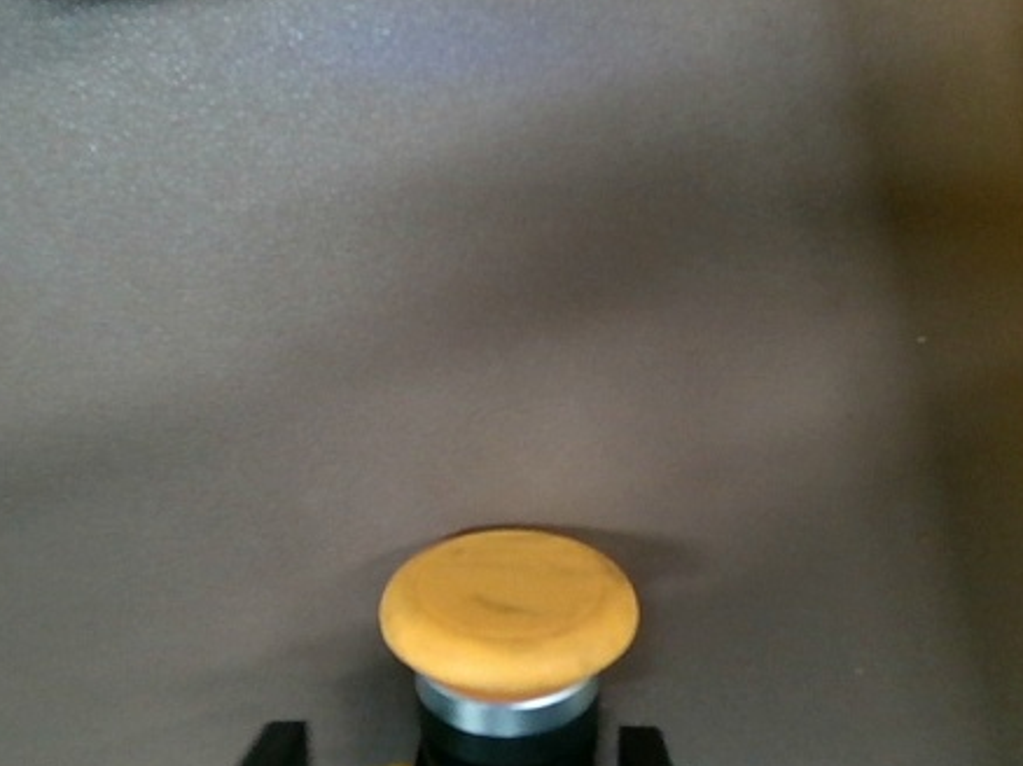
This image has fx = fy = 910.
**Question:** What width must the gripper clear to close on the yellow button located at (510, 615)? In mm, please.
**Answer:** 38mm

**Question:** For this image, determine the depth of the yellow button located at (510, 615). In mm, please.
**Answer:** 135mm

